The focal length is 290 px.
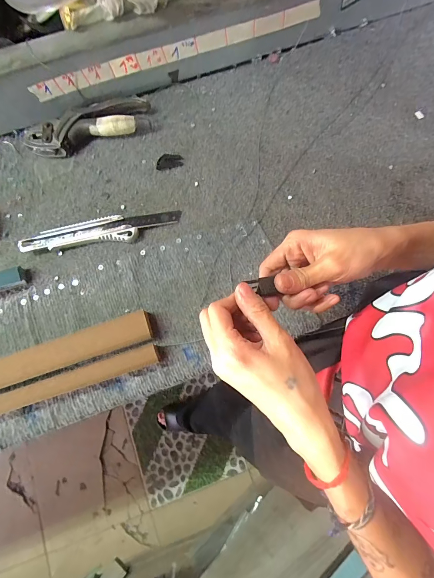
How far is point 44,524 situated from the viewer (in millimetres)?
1072

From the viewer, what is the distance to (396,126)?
16.56 inches

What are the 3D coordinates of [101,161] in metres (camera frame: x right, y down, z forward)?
(-0.163, -0.180, 0.404)

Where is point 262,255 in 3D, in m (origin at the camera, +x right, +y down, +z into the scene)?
(0.058, -0.043, 0.368)

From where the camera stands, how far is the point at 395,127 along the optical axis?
0.420m

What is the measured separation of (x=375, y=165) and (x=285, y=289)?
0.295m

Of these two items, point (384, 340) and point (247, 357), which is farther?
point (384, 340)

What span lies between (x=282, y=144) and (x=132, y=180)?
222mm

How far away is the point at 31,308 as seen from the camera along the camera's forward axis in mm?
354

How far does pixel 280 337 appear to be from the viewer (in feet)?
0.688

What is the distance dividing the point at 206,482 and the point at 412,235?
1.215 meters

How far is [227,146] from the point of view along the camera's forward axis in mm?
407

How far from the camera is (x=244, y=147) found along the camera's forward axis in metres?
0.409

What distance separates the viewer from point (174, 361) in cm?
34.1

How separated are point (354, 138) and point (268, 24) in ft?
0.670

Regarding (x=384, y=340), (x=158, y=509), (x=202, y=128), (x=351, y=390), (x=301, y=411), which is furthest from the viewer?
(x=158, y=509)

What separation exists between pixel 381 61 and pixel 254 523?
41.46 inches

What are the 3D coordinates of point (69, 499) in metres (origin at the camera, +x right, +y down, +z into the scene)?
(-0.563, 0.802, 1.091)

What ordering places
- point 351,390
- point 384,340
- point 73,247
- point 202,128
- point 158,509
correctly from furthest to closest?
point 158,509 → point 202,128 → point 73,247 → point 351,390 → point 384,340

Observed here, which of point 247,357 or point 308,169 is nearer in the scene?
point 247,357

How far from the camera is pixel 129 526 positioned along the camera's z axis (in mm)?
1089

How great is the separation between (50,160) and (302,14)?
0.419 meters

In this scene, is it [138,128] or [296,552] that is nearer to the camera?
[138,128]
